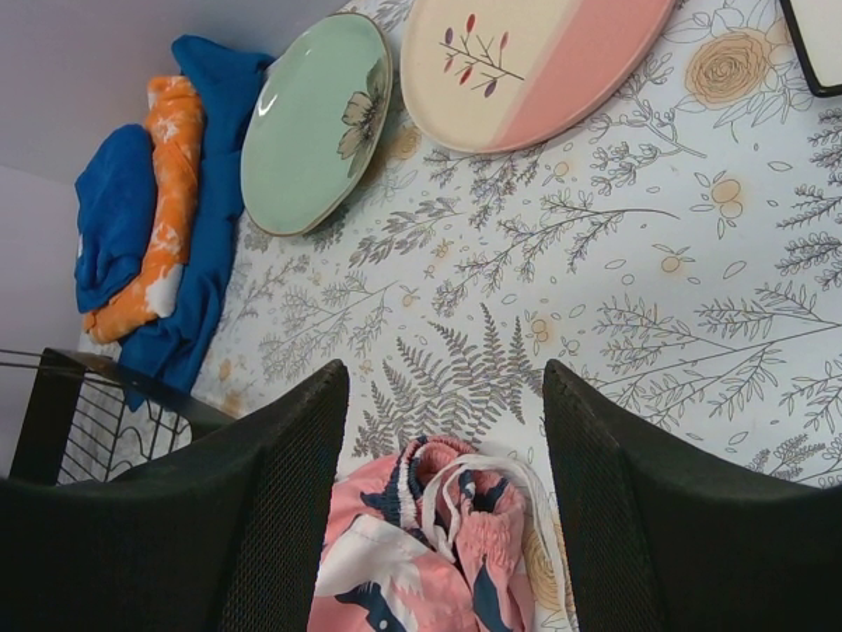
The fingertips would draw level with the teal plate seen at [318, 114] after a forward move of 354 millimeters.
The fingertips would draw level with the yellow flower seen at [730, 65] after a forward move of 184 millimeters.
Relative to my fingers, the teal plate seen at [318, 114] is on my left.
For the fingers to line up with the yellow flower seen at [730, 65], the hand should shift 141 millimeters right.
